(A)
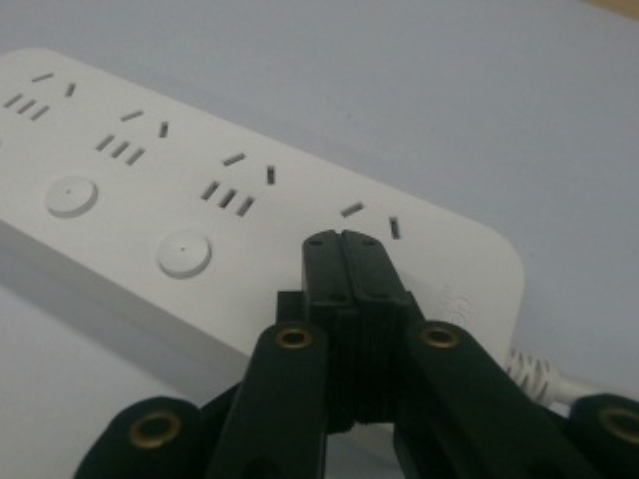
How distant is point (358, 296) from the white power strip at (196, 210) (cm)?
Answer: Just about 7.1 cm.
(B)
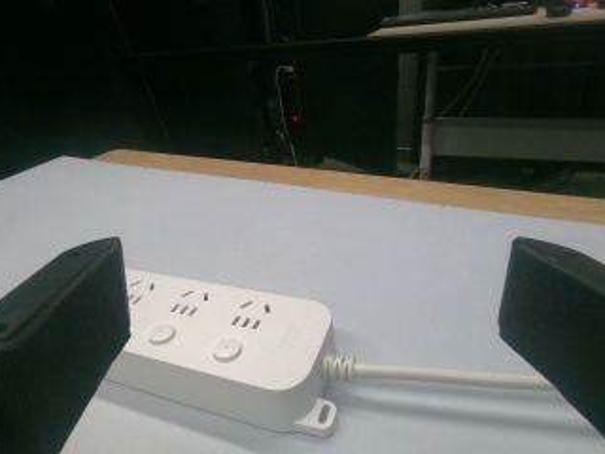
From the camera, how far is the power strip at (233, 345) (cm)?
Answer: 21.4 cm or so.
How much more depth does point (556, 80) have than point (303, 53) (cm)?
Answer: The gap is 58.4 cm.
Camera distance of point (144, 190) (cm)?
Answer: About 50.4 cm.
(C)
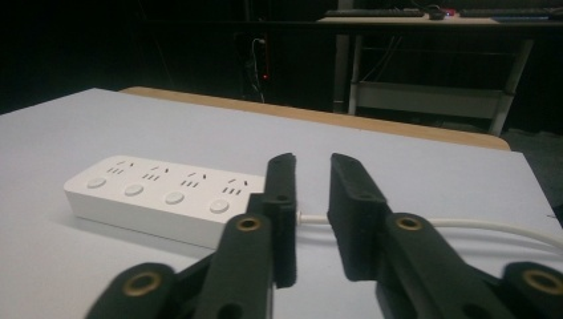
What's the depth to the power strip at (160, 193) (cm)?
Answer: 25.0 cm or so.
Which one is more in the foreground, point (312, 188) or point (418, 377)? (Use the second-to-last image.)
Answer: Closer: point (418, 377)
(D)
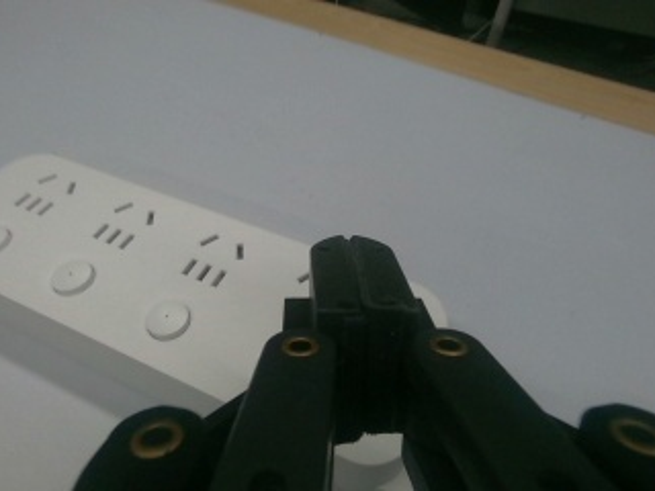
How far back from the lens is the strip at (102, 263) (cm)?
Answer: Estimated at 16.4 cm.
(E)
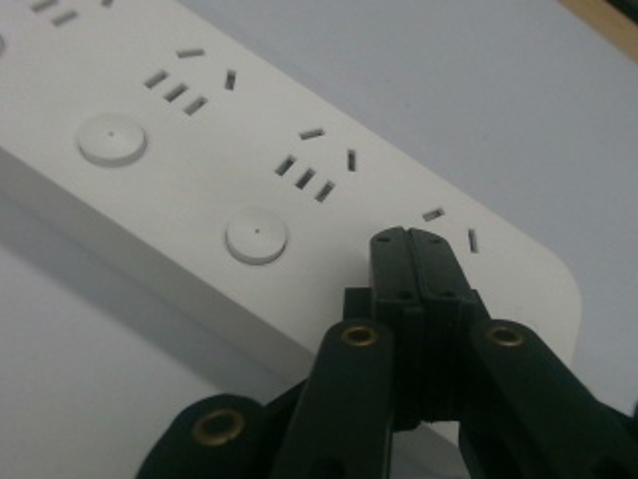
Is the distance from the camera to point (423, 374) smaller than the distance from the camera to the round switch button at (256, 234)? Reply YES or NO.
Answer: YES
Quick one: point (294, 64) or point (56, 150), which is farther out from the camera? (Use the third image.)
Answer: Farther: point (294, 64)
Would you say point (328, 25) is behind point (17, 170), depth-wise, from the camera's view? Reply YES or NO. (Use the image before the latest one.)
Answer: YES
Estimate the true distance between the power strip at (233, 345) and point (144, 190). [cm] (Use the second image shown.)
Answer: 35.1 cm or so.
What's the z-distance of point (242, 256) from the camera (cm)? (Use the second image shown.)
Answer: Its depth is about 35.2 cm.
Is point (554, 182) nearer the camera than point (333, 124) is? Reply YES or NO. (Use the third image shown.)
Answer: NO
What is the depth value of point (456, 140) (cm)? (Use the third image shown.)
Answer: 42.4 cm, roughly.
